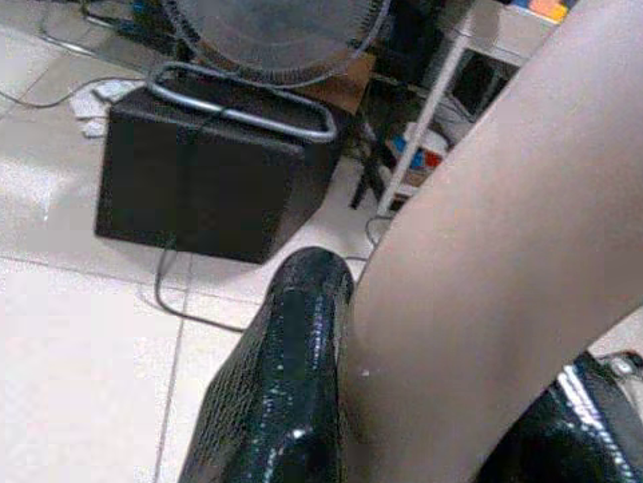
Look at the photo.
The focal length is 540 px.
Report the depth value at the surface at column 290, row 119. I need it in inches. 43.1 in.
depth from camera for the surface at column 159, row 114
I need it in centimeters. 97.6 cm.
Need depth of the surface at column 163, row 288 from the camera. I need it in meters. 1.039 m.
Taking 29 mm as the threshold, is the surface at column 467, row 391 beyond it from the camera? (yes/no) Yes.
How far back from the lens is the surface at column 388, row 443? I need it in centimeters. 6.4 cm.
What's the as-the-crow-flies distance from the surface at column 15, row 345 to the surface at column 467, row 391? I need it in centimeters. 95.1 cm.
